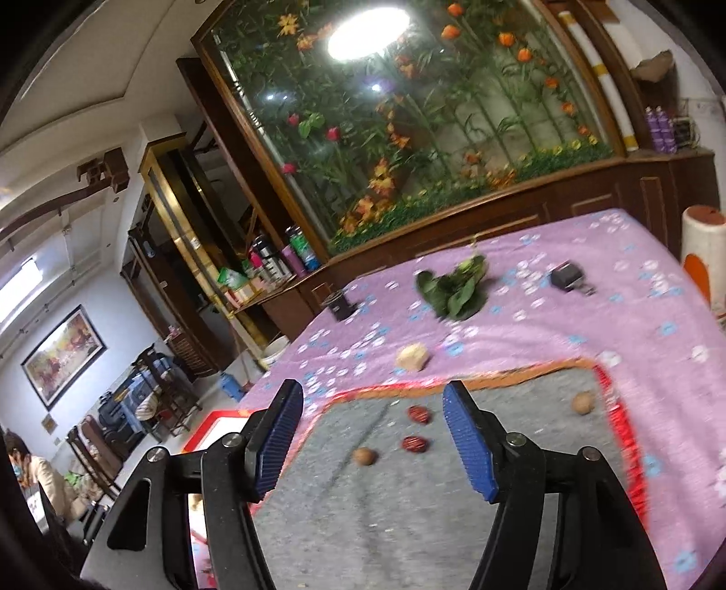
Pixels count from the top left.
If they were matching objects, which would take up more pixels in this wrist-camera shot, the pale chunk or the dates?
the dates
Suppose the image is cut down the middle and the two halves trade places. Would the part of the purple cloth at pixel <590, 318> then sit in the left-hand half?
yes
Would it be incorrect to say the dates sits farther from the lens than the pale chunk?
yes
